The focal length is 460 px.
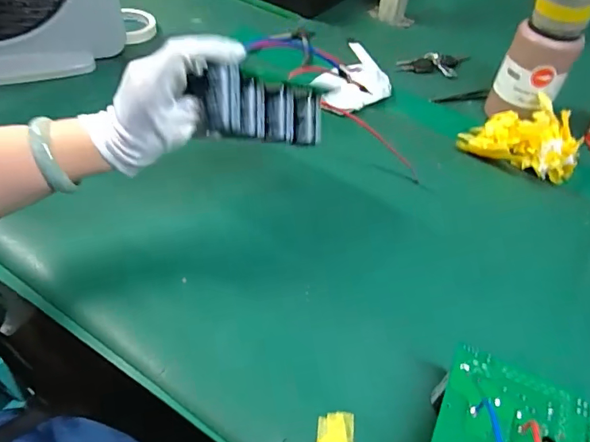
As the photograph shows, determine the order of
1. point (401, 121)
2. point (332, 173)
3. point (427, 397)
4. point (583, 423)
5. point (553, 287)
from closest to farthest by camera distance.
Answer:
point (583, 423), point (427, 397), point (553, 287), point (332, 173), point (401, 121)

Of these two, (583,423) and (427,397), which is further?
(427,397)

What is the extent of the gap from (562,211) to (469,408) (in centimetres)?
36.4

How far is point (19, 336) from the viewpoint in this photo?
2.394 feet

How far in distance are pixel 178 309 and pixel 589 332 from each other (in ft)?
1.419

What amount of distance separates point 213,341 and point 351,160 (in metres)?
0.307

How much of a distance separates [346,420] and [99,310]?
263mm

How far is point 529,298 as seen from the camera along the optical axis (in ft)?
1.625

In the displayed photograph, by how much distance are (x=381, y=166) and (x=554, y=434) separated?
0.373 metres

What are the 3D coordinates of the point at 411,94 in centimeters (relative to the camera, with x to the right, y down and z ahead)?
(19.0, -20.4, 75.7)

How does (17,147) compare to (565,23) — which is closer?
(17,147)

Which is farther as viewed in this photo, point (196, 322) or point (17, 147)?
point (196, 322)

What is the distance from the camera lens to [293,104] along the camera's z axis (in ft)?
1.578

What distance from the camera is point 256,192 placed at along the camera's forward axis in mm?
557

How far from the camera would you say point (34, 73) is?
68.5 cm

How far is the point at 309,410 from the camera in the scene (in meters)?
0.385

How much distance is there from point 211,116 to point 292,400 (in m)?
0.259

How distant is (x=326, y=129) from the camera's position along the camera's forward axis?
2.118ft

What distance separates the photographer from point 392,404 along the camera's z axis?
15.45 inches

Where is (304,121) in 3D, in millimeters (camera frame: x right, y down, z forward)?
(11, -103, 489)

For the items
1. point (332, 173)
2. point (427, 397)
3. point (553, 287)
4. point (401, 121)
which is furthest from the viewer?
point (401, 121)

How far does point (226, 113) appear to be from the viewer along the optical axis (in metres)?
0.405

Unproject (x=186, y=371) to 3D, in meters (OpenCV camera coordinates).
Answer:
(-0.099, 0.138, 0.407)
